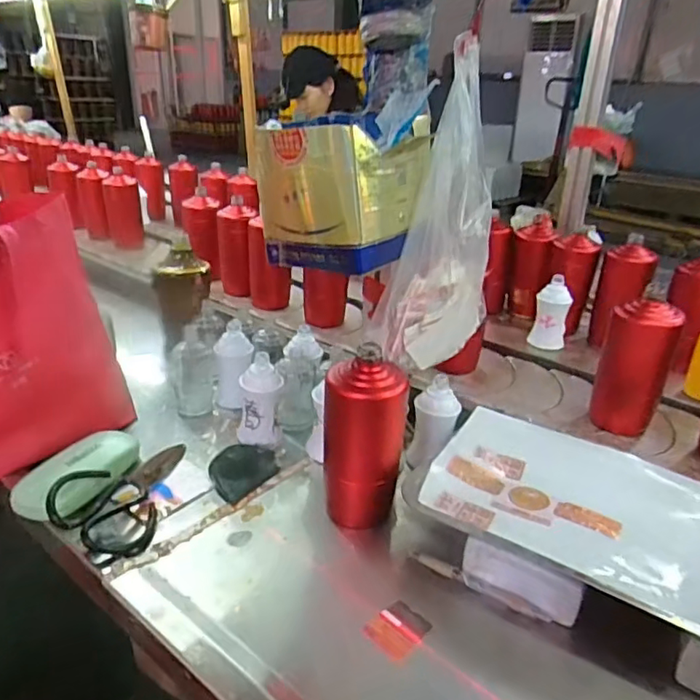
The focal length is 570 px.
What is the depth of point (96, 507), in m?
0.603
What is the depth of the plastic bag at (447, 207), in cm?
61.0
